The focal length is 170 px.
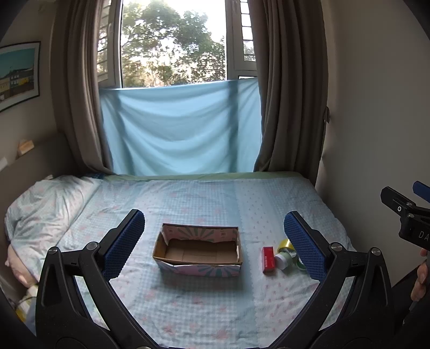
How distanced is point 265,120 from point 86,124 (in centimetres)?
127.3

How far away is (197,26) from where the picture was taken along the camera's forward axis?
90.7cm

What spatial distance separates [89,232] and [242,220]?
0.834m

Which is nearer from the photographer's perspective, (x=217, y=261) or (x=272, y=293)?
(x=272, y=293)

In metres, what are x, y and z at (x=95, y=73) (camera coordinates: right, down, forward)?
(-0.897, -0.687, 0.849)

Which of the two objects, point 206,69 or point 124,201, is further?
point 206,69

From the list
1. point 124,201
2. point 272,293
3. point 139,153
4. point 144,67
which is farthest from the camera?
point 139,153

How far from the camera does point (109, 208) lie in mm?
837

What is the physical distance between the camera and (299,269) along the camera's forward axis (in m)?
0.500

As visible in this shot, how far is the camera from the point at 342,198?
0.818m

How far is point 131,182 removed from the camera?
1.069 metres

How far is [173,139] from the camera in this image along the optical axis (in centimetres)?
125.8

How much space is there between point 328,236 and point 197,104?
116.0cm

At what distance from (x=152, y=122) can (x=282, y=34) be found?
3.625ft

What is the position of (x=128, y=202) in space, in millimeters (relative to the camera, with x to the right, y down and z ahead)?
(-525, 231, 894)

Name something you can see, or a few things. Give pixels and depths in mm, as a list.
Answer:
- matt cardboard box (198, 249): 631 mm

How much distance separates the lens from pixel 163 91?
1.092 m

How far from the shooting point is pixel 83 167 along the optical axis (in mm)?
1081
